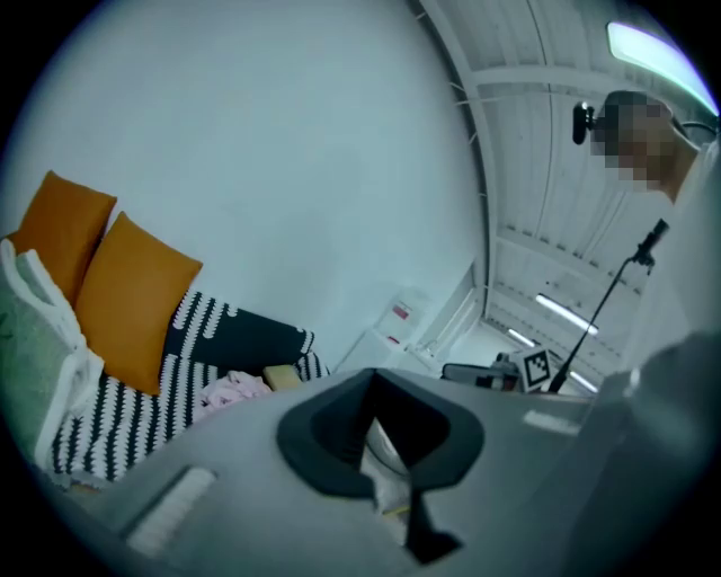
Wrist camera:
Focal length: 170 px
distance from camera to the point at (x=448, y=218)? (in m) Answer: 1.74 m
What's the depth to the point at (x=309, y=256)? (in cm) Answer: 101 cm
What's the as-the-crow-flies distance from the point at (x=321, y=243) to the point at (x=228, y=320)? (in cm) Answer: 71 cm
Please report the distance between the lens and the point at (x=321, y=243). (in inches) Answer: 40 in
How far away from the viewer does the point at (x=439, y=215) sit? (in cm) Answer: 162 cm
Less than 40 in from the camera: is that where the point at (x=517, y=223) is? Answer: no
